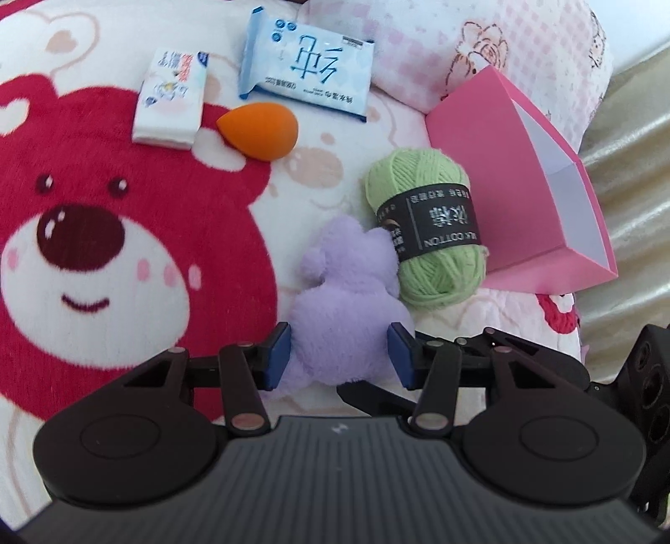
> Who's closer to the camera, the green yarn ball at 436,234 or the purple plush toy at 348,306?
the purple plush toy
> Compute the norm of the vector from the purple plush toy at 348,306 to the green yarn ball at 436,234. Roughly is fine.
7 centimeters
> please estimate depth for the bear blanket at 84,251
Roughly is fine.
12 centimeters
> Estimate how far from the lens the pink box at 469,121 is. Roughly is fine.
27 centimeters
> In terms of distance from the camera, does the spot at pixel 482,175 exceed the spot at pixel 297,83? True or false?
true
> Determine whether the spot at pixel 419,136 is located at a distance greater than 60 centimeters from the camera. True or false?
false
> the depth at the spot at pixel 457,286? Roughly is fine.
19 centimeters
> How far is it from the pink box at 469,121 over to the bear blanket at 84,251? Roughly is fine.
32 centimeters
